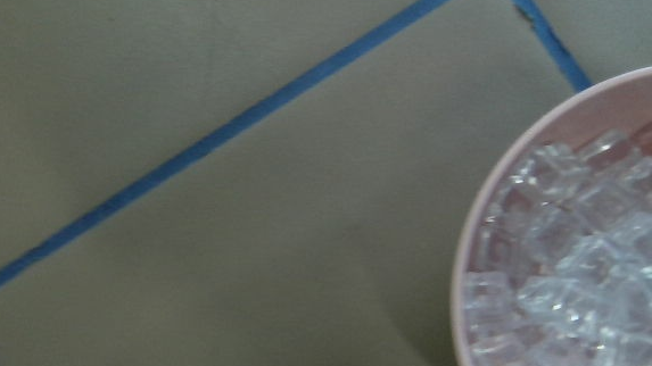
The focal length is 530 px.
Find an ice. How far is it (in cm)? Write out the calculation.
Position in the image: (610, 151)
Edges: (589, 166), (630, 141)
Apparent size = √((630 − 589)² + (166 − 141)²) = 48 px
True size ≈ 2.3 cm
Depth = focal length × true size ÷ apparent size = 530 × 2.3 ÷ 48 = 25.4 cm
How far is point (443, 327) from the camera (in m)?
0.310
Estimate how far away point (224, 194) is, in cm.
32.7
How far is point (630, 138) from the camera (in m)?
0.257
